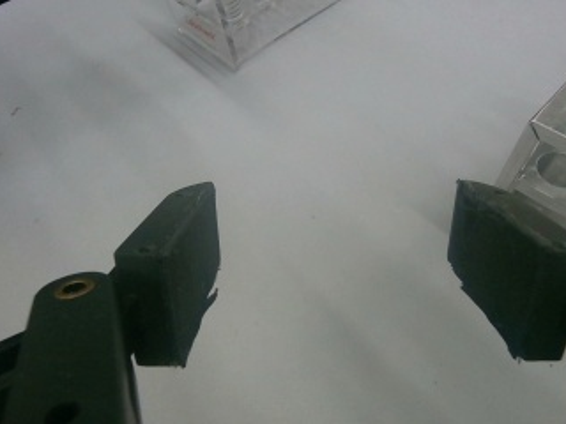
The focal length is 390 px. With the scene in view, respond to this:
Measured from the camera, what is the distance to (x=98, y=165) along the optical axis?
0.25 m

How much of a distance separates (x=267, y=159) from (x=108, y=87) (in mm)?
143

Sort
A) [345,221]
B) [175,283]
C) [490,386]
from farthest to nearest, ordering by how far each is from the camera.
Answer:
[345,221] → [490,386] → [175,283]

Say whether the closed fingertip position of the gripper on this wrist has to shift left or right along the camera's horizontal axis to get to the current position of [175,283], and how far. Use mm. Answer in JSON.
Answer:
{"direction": "left", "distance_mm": 36}

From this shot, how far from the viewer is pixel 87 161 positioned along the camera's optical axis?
0.824 ft

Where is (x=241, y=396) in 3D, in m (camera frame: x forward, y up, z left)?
(0.166, -0.080, 0.018)

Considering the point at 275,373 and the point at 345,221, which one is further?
the point at 345,221

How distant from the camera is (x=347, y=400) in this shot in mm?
159

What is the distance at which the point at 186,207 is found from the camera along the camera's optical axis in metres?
0.09

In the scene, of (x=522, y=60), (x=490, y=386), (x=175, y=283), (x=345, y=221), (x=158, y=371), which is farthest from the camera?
(x=522, y=60)

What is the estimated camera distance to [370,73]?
26.0cm

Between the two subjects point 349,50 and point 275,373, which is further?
point 349,50

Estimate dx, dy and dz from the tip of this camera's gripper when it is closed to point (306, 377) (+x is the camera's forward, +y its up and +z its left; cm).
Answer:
(5.5, -6.5, 0.5)

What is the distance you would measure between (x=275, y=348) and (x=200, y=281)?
0.10m

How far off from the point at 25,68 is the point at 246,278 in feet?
0.86

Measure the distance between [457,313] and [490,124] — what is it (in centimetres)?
12.2

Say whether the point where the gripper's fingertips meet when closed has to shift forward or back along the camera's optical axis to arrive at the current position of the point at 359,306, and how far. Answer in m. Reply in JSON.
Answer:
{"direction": "forward", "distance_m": 0.067}

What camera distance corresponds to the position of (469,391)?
15.4cm

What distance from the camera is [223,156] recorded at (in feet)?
0.78

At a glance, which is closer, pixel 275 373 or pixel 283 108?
pixel 275 373

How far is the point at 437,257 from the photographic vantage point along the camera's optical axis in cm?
18.6

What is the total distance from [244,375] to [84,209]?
137 mm

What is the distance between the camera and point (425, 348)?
0.17 metres

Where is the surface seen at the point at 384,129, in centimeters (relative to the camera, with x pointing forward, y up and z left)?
(23.2, 5.0, -6.3)

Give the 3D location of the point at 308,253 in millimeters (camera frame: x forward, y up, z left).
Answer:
(197, -21, -14)

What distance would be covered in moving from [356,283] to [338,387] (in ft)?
0.16

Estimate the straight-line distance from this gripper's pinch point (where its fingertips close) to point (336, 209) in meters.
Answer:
0.10
